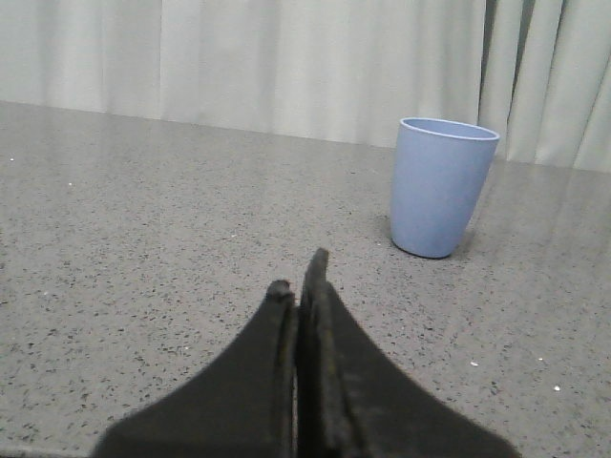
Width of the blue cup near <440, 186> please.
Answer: 6.9 cm
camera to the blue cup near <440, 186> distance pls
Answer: 36.0 cm
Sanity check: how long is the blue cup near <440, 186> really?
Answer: 12.2 cm
